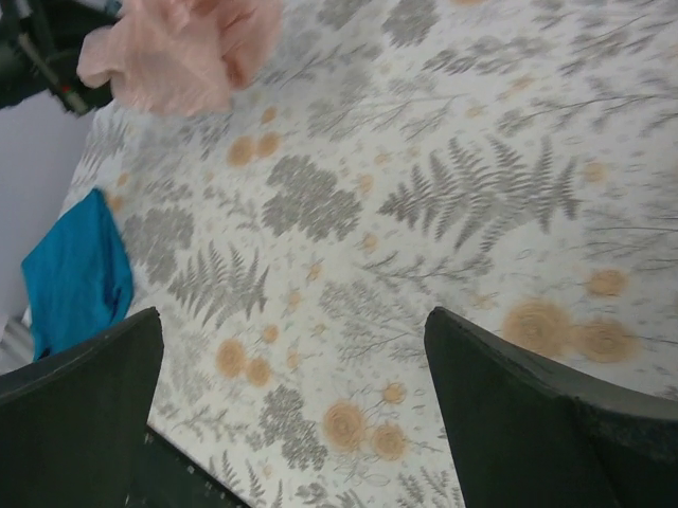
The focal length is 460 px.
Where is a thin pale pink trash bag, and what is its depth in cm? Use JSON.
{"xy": [183, 52], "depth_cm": 30.2}
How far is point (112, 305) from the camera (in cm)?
59.3
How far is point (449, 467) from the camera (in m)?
0.336
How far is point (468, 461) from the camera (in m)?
0.111
